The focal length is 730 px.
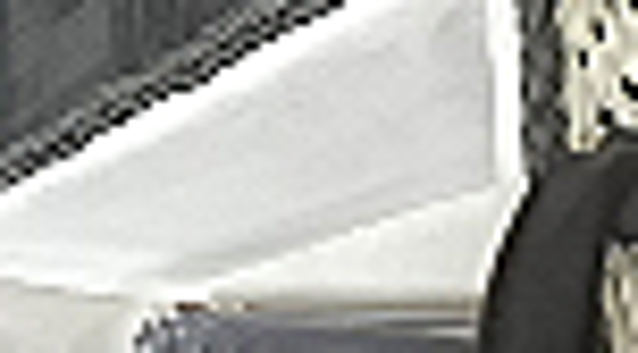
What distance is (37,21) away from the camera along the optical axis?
180.0 centimetres

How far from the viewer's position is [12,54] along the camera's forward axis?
1.87m

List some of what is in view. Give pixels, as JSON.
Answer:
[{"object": "basket", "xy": [314, 130]}]

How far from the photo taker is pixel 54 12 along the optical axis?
174.2 cm

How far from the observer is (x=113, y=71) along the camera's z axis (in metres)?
1.54
